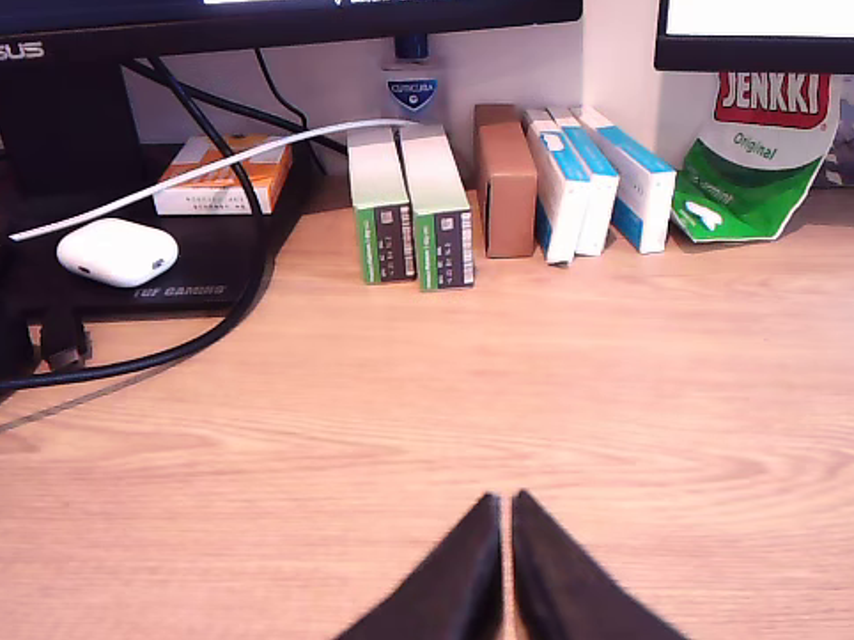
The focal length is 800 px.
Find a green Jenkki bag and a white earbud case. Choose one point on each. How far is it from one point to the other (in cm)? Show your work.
Green Jenkki bag: at (757, 165), depth: about 54.0 cm
White earbud case: at (117, 250), depth: about 44.0 cm
Offset across the image: about 39.0 cm
Depth offset = 54.0 - 44.0 = 10.0 cm
Distance = sqrt(offset across the image^2 + depth offset^2) = sqrt(39.0^2 + 10.0^2) = 40.3 cm
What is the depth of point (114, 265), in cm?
43.4
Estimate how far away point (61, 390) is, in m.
0.39
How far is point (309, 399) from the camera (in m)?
0.38
